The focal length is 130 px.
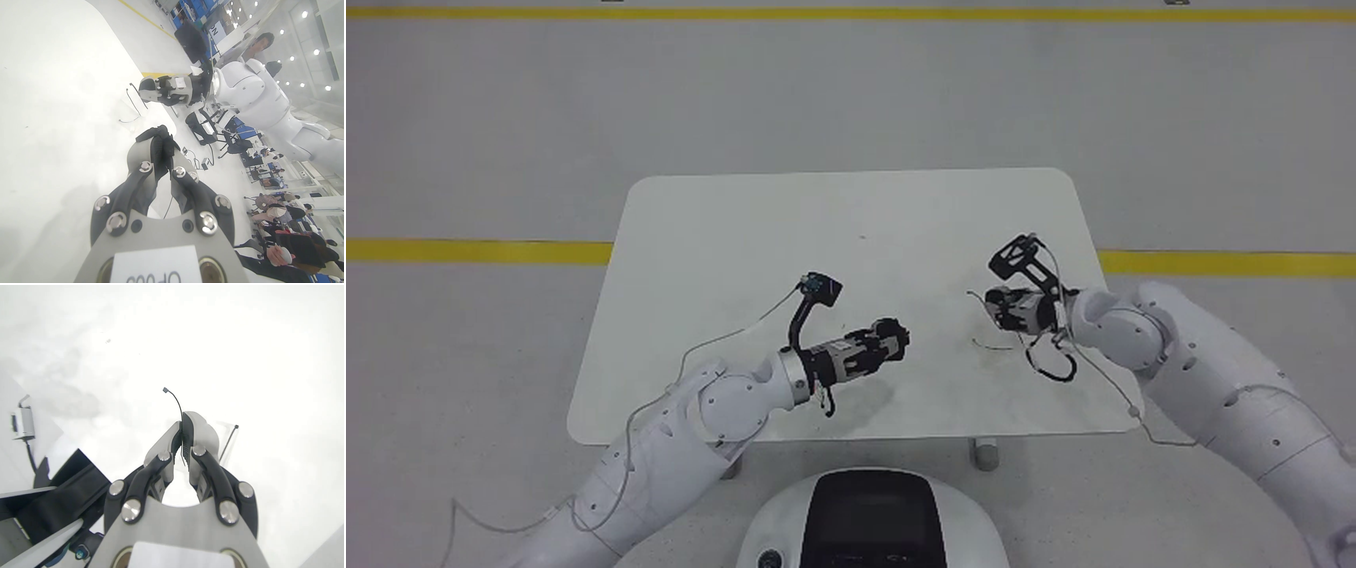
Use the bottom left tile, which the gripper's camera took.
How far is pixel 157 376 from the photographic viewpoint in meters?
0.246

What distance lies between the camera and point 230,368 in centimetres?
21.5

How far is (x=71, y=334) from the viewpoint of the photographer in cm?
28.8

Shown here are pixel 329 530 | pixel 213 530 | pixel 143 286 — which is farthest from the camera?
pixel 143 286

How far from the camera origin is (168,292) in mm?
238

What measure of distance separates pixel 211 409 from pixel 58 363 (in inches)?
13.60

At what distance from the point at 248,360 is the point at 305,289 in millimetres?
149

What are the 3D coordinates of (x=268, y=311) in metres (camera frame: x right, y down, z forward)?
(0.167, -0.201, 0.200)

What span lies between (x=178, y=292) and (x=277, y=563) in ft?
1.654

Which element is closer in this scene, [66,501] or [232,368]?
[232,368]

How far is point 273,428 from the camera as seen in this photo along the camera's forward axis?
202 mm

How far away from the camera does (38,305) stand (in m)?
0.308

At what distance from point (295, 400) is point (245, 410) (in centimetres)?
8.0

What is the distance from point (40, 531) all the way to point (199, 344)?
0.857m

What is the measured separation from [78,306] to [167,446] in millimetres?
394

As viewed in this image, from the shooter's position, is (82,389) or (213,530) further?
(82,389)

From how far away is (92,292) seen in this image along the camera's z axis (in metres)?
0.276

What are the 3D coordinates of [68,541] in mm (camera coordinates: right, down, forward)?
(-481, 540, 671)

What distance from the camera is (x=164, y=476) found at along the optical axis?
0.271ft

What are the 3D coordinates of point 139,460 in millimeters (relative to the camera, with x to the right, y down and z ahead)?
(-62, 66, 256)

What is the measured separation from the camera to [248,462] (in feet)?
0.693

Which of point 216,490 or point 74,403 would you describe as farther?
point 74,403

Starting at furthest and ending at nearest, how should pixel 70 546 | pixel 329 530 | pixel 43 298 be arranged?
pixel 70 546 > pixel 43 298 > pixel 329 530
